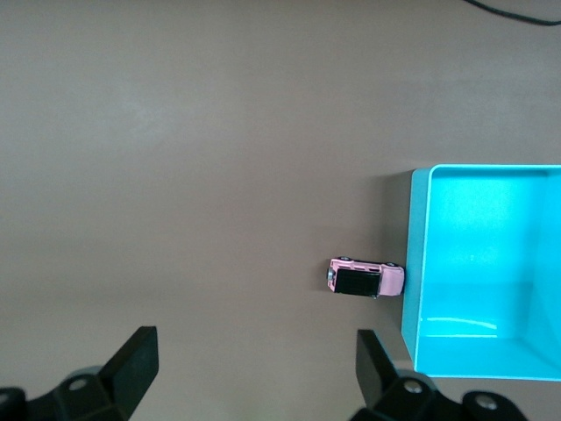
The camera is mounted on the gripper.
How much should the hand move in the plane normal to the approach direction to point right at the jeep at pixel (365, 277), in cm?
15 cm to the right, then 9 cm down
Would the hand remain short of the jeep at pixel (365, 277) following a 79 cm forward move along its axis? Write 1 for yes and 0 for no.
0
